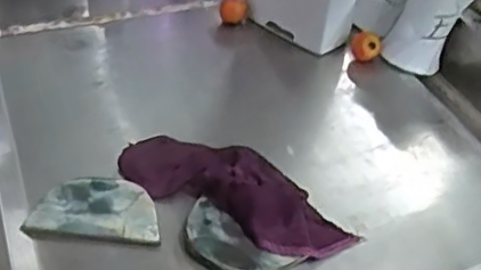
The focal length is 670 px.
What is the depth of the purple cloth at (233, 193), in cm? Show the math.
Edges: (131, 143), (353, 245)
True size ≈ 18.5 cm
Apparent size = √((353 − 131)² + (245 − 143)²) = 244 px
Distance = focal length × true size ÷ apparent size = 670 × 18.5 ÷ 244 = 50.8 cm
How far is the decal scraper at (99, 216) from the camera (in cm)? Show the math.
Edges: (20, 227), (160, 237)
True size ≈ 10.4 cm
Apparent size = √((160 − 20)² + (237 − 227)²) = 140 px
Distance = focal length × true size ÷ apparent size = 670 × 10.4 ÷ 140 = 49.8 cm
